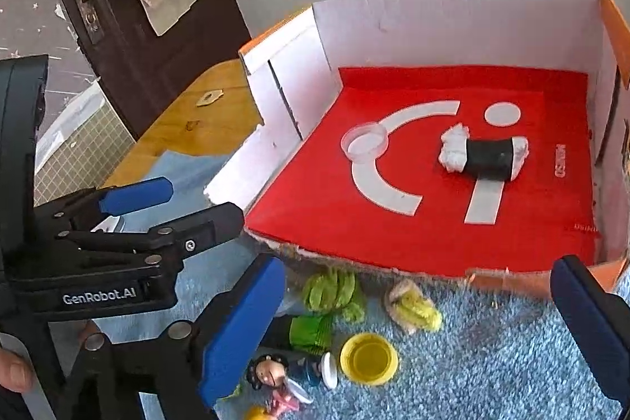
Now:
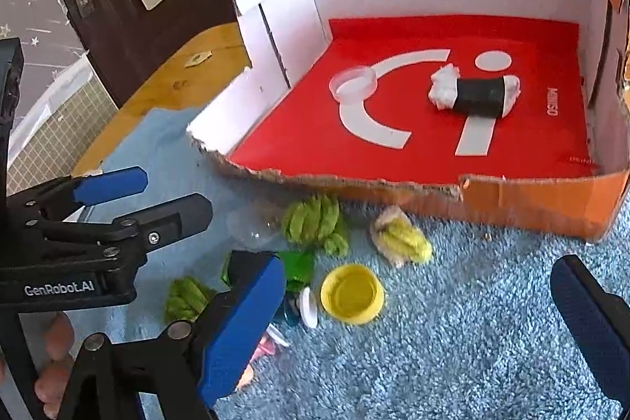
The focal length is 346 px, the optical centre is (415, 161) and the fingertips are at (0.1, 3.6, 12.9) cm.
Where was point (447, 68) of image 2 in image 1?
[456, 128]
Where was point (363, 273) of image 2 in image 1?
[378, 340]
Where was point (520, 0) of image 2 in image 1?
[529, 49]
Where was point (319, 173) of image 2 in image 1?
[336, 255]
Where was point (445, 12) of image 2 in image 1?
[454, 61]
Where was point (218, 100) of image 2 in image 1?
[232, 160]
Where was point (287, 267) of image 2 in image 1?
[307, 329]
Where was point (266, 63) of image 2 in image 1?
[278, 118]
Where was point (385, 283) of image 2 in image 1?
[399, 348]
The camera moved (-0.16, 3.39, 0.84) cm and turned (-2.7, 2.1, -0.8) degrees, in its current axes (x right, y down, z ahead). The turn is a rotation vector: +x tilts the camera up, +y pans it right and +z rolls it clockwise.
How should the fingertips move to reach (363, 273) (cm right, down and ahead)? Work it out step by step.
Same point in image 1: (378, 340)
Lens distortion: too large to triangulate
Depth by eye ≈ 16.7 cm
Right of the camera ≈ -2.6 cm
Down from the camera ≈ 5.6 cm
From the fingertips = (right, down, depth) - fingertips = (-2.6, 5.6, 16.7) - (0.1, 3.6, 12.9) = (-2.7, 2.0, 3.8) cm
Between the fingers? no
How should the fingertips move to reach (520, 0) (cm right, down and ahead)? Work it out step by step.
Same point in image 1: (529, 49)
Lens distortion: too large to triangulate
Depth by eye ≈ 27.7 cm
Right of the camera ≈ 9.4 cm
Down from the camera ≈ -14.4 cm
From the fingertips = (right, down, depth) - fingertips = (9.4, -14.4, 27.7) - (0.1, 3.6, 12.9) = (9.3, -18.0, 14.8) cm
Between the fingers? no
